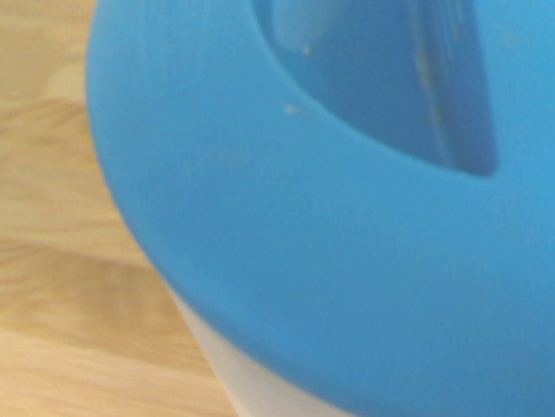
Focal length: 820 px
[request] Please report the distance between the lens and the surface at (41, 366). Use cm. Return JSON.
[reply] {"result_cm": 38.0}
[request] Quick one: depth of the surface at (73, 207) (cm)? Return JSON.
[reply] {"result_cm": 43.2}
[request] How far is the surface at (64, 309) from where the picture was taken (cm)? Return JSON.
[reply] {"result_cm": 39.8}
